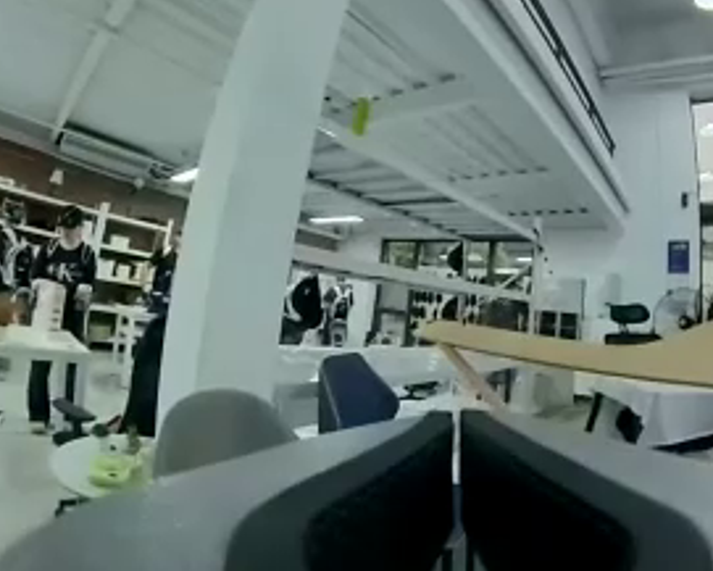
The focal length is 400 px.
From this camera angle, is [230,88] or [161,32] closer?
[230,88]

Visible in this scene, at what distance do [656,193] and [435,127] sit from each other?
3.387m

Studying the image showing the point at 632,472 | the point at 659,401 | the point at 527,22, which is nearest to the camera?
the point at 632,472

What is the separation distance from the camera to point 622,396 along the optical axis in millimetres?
1769

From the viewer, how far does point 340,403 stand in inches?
45.07

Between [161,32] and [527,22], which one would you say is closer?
[527,22]

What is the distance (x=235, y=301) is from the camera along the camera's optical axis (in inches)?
39.34

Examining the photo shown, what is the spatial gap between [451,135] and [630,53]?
3.485m

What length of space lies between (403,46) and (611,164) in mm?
2717

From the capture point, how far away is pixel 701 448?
1430mm

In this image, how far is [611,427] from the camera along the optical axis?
75.71 inches

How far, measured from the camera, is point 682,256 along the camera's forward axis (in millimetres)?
3946

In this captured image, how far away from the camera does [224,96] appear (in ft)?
3.611

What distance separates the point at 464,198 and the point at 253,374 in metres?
1.276

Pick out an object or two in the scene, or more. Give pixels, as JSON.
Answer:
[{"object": "hanger", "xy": [601, 351]}]

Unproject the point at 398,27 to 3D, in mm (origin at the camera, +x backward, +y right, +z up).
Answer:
(-2049, 187, 1518)

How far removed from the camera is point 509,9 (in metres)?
1.679

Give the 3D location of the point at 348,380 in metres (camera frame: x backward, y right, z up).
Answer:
(-1.265, -0.029, -0.295)
